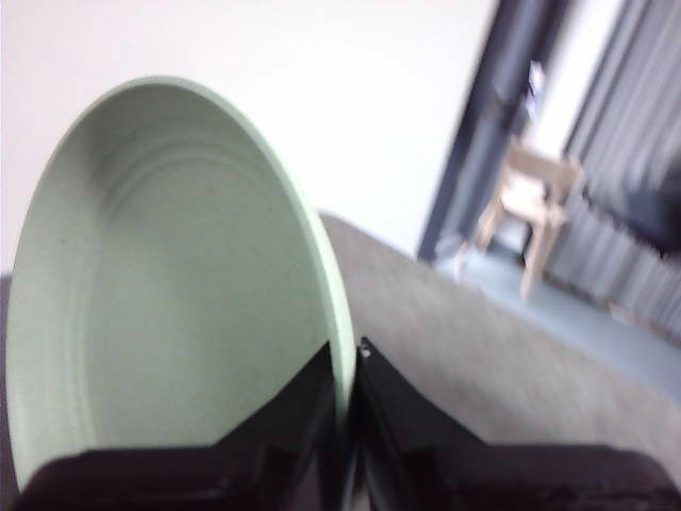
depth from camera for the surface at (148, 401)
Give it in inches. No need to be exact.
8 in

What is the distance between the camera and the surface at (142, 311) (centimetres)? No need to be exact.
20 cm

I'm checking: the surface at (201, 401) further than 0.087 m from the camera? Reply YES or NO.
YES

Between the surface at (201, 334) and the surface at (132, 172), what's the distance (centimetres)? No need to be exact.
7 cm

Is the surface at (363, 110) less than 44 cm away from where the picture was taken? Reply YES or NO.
NO

